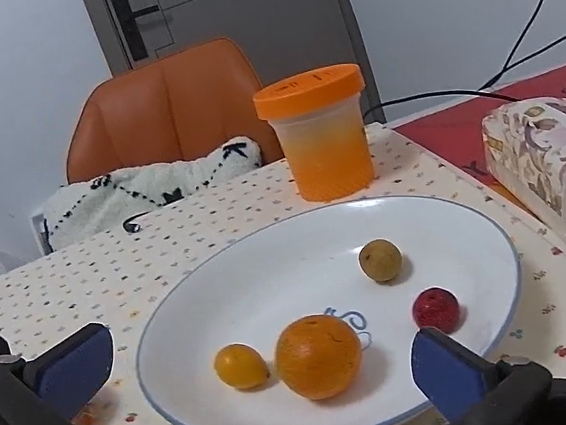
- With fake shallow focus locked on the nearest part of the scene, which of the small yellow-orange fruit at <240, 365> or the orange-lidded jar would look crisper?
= the small yellow-orange fruit
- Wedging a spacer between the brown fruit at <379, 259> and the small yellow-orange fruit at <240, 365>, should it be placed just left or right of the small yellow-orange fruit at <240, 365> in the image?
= right
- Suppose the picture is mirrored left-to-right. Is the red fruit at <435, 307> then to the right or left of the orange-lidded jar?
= left
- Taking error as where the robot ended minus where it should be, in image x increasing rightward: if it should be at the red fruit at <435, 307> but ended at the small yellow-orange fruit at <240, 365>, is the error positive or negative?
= negative
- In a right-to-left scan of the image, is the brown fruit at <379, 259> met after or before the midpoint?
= before
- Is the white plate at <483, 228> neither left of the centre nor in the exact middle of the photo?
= yes
